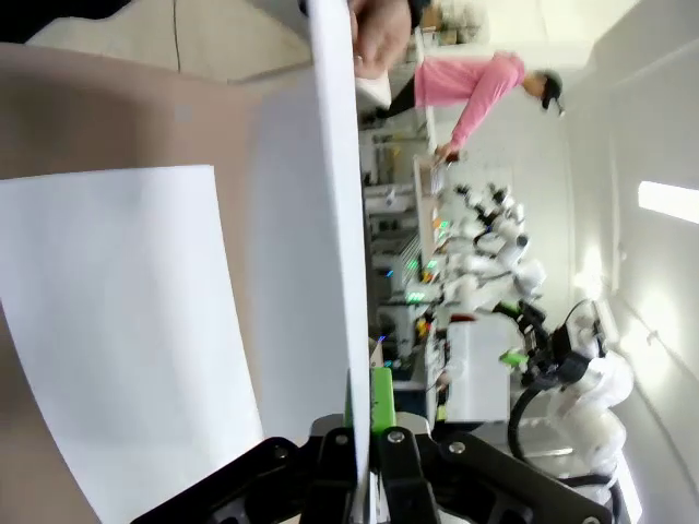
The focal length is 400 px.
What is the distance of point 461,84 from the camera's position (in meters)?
2.233

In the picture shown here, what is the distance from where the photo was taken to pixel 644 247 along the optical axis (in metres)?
3.148

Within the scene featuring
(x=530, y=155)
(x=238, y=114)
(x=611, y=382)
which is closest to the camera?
(x=238, y=114)

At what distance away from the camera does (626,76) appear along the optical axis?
296.4 cm

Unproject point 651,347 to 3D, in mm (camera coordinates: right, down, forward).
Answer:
(2947, 781, 3004)

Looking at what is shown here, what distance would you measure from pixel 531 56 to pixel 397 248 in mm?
3311

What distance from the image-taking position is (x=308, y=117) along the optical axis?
1.600 ft

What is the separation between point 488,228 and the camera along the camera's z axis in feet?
6.031

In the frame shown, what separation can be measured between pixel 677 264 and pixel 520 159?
2663mm

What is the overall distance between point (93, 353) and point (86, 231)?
0.075m

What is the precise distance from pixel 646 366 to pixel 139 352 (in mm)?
4303

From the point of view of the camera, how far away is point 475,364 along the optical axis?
2363 millimetres

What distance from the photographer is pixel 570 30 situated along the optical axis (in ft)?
11.119

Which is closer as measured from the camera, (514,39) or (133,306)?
(133,306)

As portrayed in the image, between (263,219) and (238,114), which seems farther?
(263,219)

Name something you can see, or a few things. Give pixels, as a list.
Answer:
- held sheet (328,197)

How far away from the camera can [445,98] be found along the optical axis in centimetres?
233.4

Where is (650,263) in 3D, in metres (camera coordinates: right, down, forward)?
(2.924, -0.040, 3.058)
